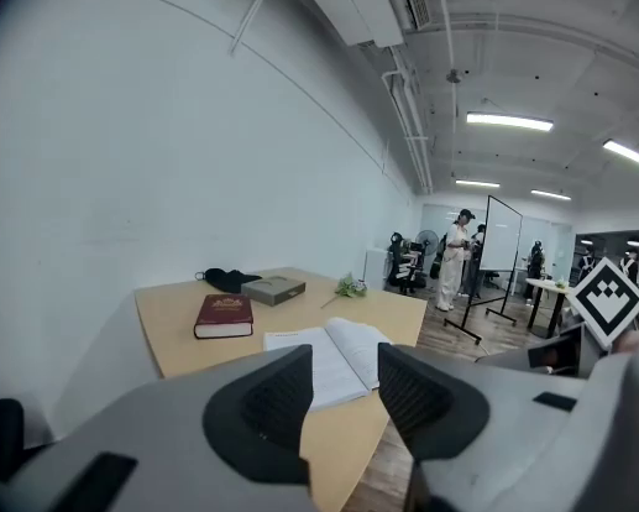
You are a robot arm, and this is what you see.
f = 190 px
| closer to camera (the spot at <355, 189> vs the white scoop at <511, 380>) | not in the image |
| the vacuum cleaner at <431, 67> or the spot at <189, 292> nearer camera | not in frame |
